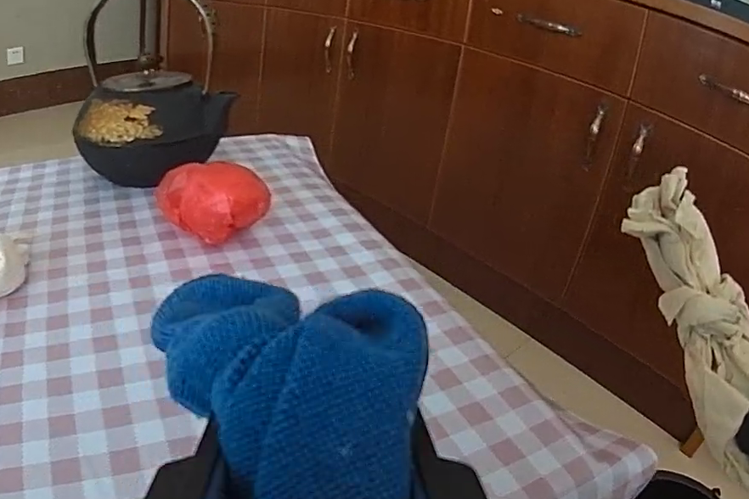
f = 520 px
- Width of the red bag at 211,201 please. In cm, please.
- 7.0 centimeters
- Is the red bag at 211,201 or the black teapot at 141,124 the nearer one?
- The red bag
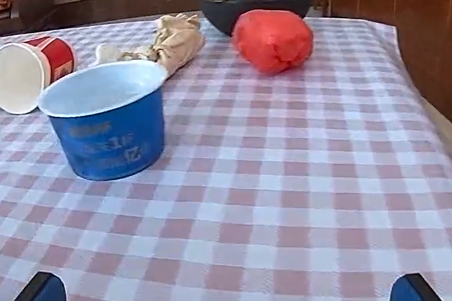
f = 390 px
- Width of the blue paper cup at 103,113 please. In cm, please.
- 6.6 centimeters
